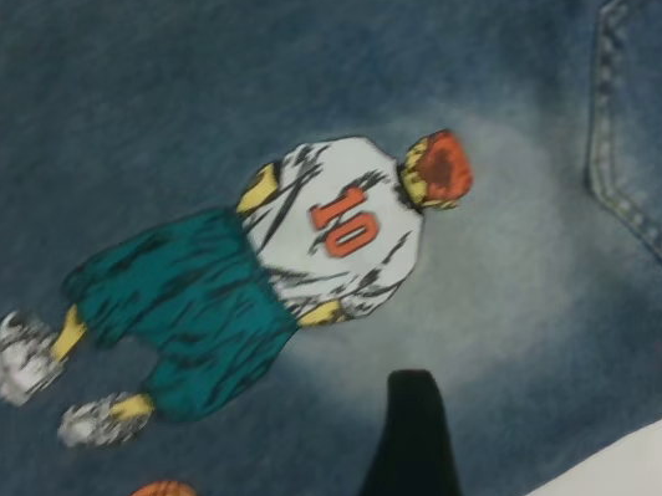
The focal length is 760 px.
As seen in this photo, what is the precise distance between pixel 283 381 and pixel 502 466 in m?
0.071

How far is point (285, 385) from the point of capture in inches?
8.55

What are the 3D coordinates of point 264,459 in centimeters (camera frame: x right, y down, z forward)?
(-1.9, 6.0, 21.6)

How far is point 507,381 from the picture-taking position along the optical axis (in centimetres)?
22.8

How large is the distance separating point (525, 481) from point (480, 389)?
1.32 inches

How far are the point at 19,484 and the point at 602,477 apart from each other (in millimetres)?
177

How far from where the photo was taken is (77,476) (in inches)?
8.18

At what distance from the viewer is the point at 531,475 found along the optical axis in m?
0.234

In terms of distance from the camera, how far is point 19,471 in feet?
0.674

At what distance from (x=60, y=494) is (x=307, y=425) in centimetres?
6.9

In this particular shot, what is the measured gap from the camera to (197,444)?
21.3cm

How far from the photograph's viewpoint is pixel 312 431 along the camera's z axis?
0.715ft

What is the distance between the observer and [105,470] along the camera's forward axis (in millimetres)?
209

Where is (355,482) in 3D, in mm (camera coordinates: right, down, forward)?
(7, 68, 221)

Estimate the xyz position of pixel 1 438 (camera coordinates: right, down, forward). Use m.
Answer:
(-0.088, 0.051, 0.205)

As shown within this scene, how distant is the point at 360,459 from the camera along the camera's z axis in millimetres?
221
